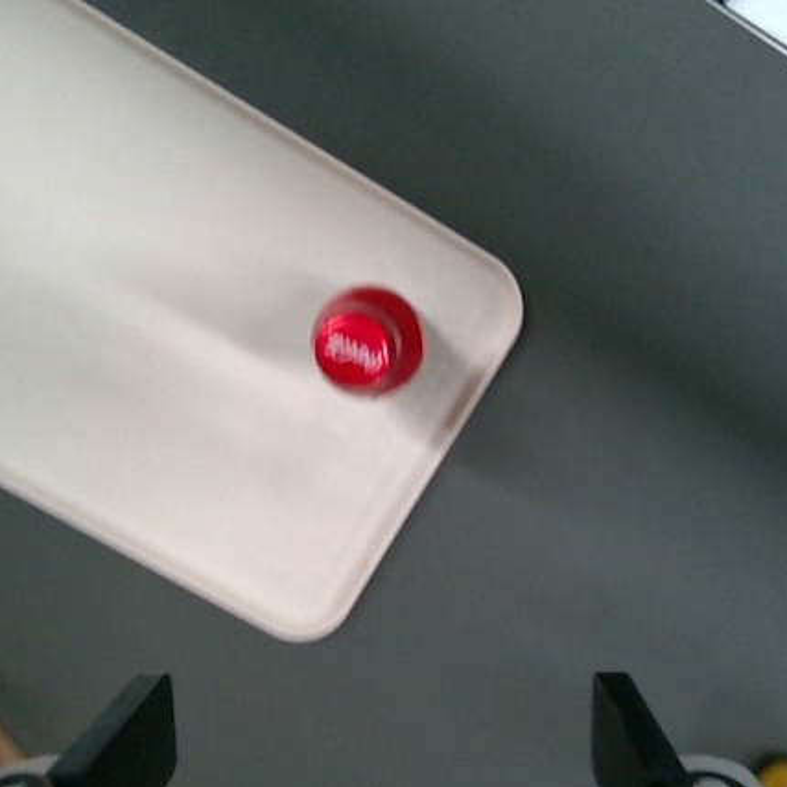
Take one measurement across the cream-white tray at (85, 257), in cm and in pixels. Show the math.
True size ≈ 27.3 cm
Edges: (29, 499), (246, 105)
Size in the image = sqrt((246 - 29)^2 + (499 - 105)^2) = 450 px
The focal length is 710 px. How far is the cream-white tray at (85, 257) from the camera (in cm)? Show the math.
Distance = focal length * true size / size in the image = 710 * 27.3 / 450 = 43.1 cm
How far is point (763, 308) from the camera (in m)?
0.43
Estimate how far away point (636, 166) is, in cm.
41.6
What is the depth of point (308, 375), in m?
0.43
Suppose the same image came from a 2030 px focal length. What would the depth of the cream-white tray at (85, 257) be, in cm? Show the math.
Distance = focal length * true size / size in the image = 2030 * 27.3 / 450 = 123.2 cm
